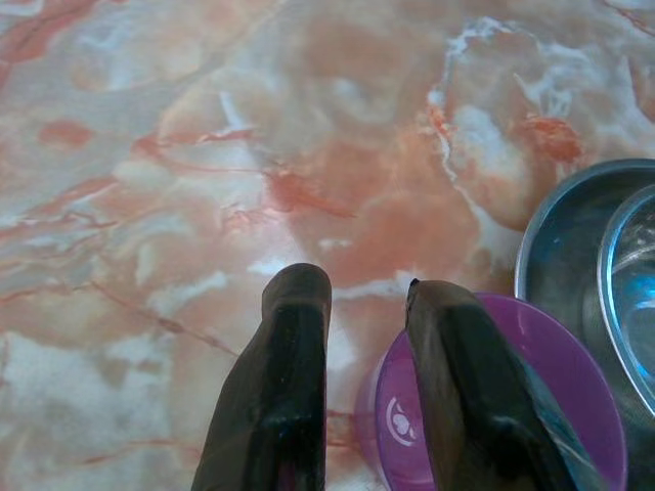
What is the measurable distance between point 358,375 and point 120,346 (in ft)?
0.362

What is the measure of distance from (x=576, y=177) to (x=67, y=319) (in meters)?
0.268

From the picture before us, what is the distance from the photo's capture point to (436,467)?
3.00 inches

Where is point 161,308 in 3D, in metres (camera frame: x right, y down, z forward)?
(-0.079, 0.031, 0.195)

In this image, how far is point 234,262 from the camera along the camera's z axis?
0.210 m

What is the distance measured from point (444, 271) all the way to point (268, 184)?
10.8 cm

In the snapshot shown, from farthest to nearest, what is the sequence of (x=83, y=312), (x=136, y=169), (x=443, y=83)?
(x=443, y=83), (x=136, y=169), (x=83, y=312)

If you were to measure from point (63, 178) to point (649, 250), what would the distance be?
31.3cm

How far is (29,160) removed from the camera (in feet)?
0.712

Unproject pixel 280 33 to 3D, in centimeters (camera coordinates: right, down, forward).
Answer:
(-3.2, -14.3, 27.8)

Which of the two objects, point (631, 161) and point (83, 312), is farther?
point (631, 161)

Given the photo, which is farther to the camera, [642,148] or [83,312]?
[642,148]

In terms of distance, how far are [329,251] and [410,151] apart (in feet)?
0.281

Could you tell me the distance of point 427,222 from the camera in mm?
234

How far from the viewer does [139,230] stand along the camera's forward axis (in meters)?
0.210

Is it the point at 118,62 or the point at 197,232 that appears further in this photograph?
the point at 118,62

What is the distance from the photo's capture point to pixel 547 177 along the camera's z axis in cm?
26.1

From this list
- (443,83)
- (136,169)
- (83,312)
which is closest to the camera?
(83,312)

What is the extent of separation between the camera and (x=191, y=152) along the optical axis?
0.761ft

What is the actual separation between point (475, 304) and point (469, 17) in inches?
12.21

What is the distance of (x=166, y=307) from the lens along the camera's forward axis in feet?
0.642

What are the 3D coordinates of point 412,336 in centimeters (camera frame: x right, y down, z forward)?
(1.9, 2.1, 9.2)

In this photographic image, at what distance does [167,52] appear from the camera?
259 millimetres
